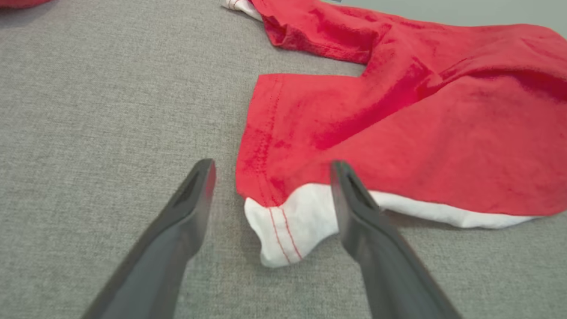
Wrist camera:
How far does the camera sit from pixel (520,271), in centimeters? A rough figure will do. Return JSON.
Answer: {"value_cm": 18}
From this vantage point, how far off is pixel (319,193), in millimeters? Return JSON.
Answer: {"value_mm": 131}
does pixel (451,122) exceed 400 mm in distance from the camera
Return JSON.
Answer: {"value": false}
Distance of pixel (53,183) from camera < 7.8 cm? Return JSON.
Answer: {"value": false}
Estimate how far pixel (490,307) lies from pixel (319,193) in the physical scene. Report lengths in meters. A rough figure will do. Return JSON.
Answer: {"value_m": 0.12}
